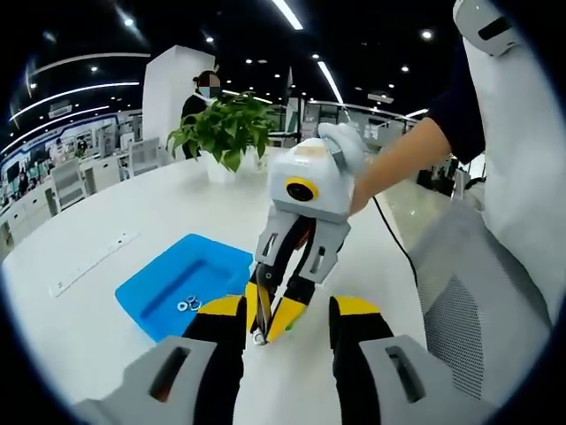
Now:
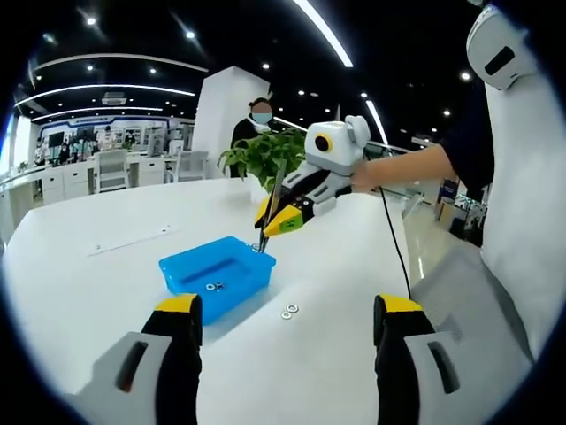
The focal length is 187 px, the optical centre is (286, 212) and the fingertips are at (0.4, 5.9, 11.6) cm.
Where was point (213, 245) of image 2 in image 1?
[174, 250]
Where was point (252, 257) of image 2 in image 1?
[223, 253]
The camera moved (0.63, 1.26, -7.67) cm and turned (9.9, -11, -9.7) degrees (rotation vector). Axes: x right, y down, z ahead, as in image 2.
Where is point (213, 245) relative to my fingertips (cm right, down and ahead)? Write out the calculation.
Same point in image 1: (174, 250)
Lens distortion: significant, but it mostly cancels in the depth
With the camera's turn undone = (174, 250) rotated by (-9.9, 11, 9.7) degrees = (208, 264)
Parallax in y = 264 − 245 = 19 px
Pixels from centre = 264 − 212 = 52 px
Depth = (focal length × move down − pixels from centre × move ahead) ÷ parallax = (187 × 1.26 − 52 × (-7.67)) ÷ 19 = (235.62 − (-398.84)) ÷ 19 = 634.46 ÷ 19 = 33.4 cm
Right of the camera ≈ -13.9 cm
Down from the camera ≈ 6.3 cm
Offset = (right, down, depth) − fingertips = (-13.9, 6.3, 33.4) − (0.4, 5.9, 11.6) = (-14.3, 0.4, 21.8) cm
Between the fingers? no
